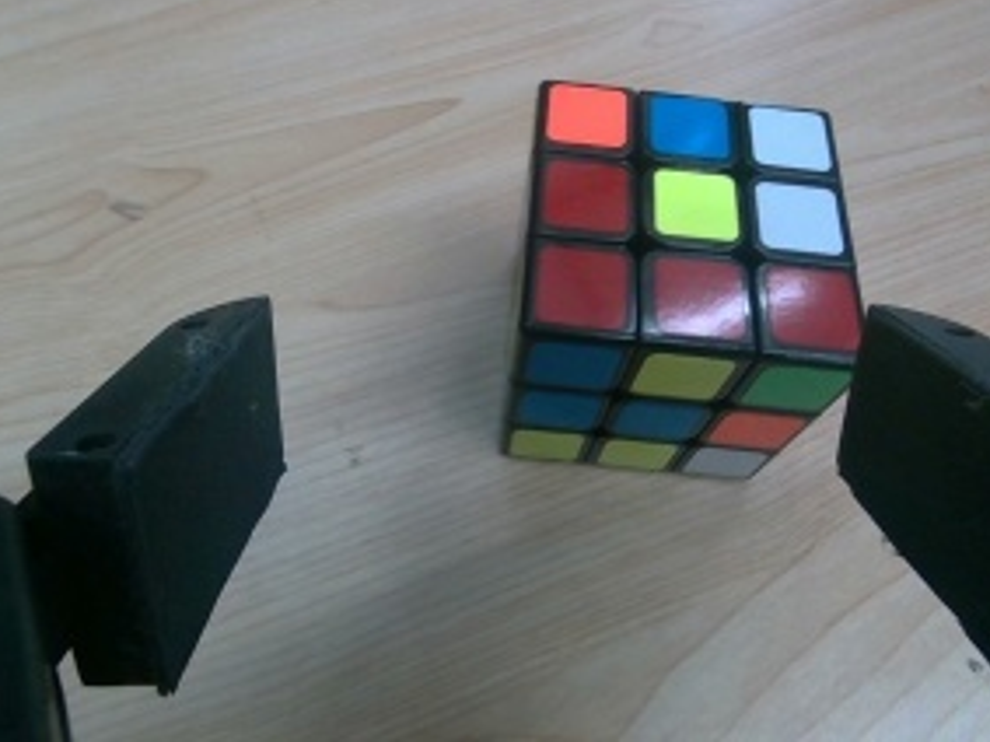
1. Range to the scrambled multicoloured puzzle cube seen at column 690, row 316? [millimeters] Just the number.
121
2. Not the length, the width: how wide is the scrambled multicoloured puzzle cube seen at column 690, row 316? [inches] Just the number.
2.2
